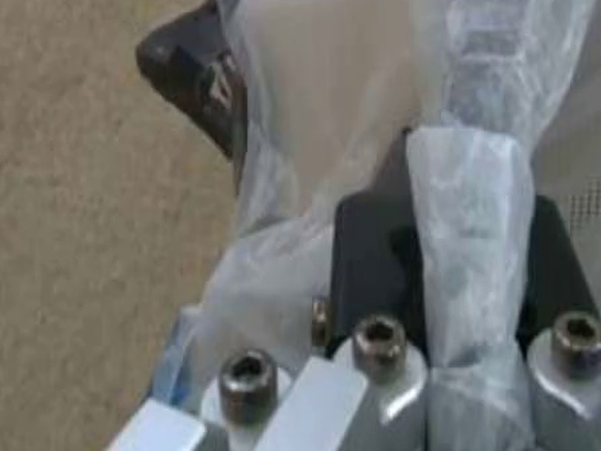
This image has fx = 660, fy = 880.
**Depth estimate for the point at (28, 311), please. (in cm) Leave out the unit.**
38.2

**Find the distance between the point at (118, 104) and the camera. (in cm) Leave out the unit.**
43.9

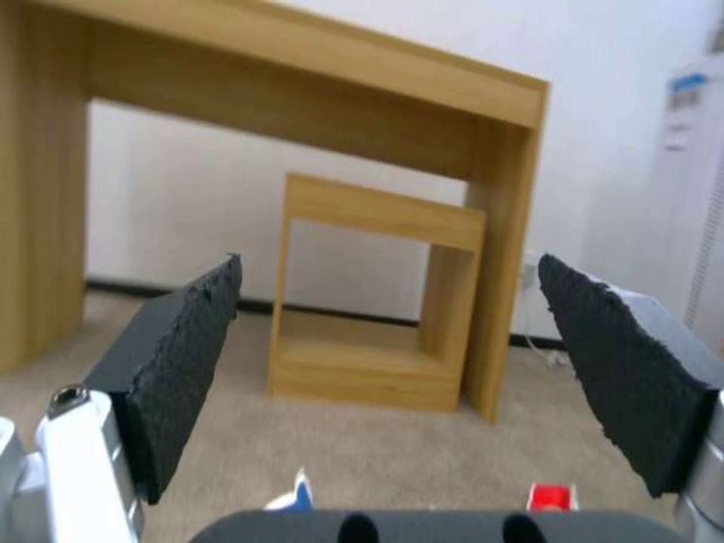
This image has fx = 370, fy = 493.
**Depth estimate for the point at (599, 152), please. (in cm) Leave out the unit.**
173.8

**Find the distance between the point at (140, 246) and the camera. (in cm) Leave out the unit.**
142.8

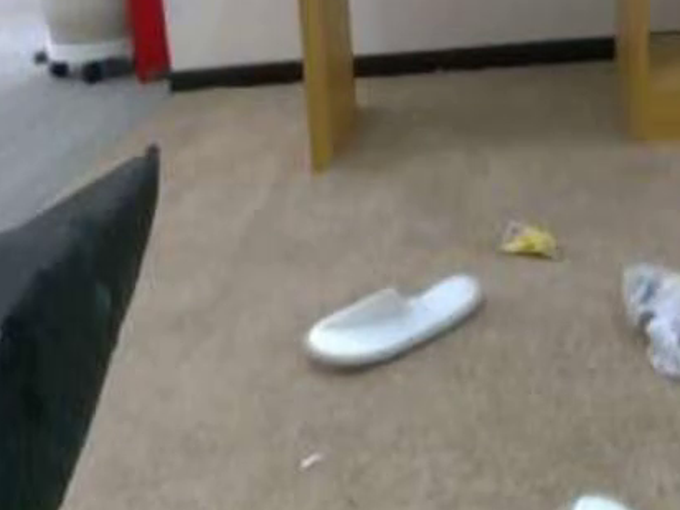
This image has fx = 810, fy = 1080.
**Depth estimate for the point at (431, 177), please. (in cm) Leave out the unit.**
147.7

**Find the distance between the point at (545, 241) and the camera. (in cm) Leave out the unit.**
116.7

